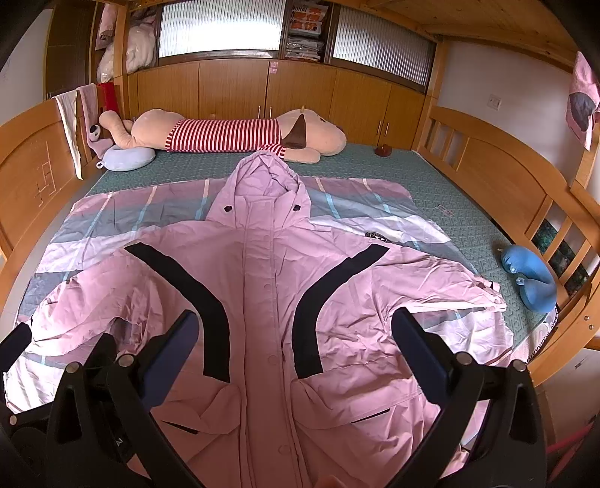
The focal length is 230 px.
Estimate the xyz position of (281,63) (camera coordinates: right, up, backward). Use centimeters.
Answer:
(-8.7, 100.1, -98.5)

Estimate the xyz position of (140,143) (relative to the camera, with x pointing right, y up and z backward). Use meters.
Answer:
(-0.726, 0.470, -0.816)

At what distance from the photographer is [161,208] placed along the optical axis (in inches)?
25.07

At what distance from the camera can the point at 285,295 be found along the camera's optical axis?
0.45 m

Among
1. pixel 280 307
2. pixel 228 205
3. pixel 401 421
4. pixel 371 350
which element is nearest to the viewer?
pixel 401 421

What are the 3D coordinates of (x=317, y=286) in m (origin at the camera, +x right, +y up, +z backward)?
(0.043, -0.086, -0.469)

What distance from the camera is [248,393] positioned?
0.29m

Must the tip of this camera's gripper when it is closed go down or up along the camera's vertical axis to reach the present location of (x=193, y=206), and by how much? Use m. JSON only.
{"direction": "up", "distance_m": 0.155}

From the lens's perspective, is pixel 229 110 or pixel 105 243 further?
pixel 229 110

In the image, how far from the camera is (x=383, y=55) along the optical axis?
1.03m

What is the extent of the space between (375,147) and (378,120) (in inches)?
7.55

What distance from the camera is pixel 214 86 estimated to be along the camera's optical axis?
1002mm

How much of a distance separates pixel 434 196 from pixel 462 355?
110.6 centimetres

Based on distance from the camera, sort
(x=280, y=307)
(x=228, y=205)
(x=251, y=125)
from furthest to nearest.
1. (x=251, y=125)
2. (x=228, y=205)
3. (x=280, y=307)

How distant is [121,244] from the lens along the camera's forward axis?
503mm

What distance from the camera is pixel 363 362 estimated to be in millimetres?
328

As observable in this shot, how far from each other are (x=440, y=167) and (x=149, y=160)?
1.67 m

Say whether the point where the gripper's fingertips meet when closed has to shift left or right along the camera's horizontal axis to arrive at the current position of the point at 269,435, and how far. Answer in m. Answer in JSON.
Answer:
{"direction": "left", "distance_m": 0.039}

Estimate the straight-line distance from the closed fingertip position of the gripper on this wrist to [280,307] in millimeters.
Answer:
307

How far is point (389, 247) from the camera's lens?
0.58m

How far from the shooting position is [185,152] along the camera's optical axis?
94.7cm

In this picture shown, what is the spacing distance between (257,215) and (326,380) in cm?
41.8

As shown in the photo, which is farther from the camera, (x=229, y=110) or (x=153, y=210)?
(x=229, y=110)

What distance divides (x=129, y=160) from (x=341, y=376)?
1100 mm

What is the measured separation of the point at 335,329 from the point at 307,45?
4.909 ft

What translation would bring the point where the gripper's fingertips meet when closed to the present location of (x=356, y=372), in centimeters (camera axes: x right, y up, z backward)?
(8.9, -15.7, -17.5)

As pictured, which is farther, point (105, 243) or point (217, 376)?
point (105, 243)
